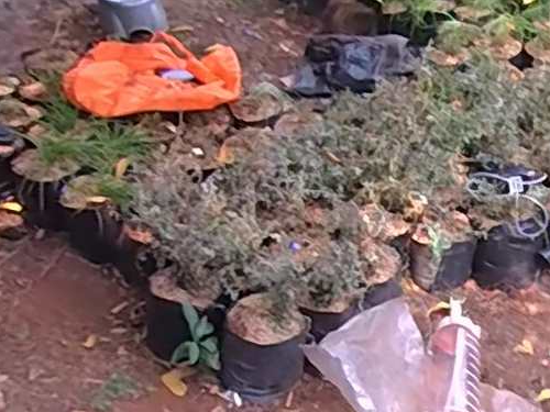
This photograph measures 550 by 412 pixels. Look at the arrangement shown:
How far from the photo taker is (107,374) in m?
1.236

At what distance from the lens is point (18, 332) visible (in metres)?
1.328

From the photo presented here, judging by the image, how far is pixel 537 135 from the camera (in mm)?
1589

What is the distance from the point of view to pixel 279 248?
1.342 m

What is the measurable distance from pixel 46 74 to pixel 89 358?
923mm

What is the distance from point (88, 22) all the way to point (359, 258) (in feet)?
4.813

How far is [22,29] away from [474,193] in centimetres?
169.8

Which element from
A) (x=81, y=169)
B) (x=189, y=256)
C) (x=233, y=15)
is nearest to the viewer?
(x=189, y=256)

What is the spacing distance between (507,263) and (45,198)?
1.021 m

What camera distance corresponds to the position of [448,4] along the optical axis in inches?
87.44

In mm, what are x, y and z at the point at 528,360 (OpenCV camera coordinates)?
(546, 336, 1337)

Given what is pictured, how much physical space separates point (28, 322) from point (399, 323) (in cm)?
72.5

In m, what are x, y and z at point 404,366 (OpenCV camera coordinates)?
(0.262, 0.325, 1.294)

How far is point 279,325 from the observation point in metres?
1.236

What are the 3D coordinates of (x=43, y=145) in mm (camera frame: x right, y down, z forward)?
(-495, -133, 1563)

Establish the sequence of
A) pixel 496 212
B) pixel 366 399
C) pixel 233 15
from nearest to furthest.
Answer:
pixel 366 399, pixel 496 212, pixel 233 15

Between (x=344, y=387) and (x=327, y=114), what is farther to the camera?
(x=327, y=114)

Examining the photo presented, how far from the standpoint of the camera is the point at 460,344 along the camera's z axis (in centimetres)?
128.2

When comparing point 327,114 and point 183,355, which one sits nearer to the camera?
point 183,355

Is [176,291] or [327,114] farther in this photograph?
[327,114]

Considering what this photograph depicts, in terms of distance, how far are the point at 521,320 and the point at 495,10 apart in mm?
1222

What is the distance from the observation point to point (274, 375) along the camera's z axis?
126.2 cm

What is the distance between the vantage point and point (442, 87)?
1.696 meters
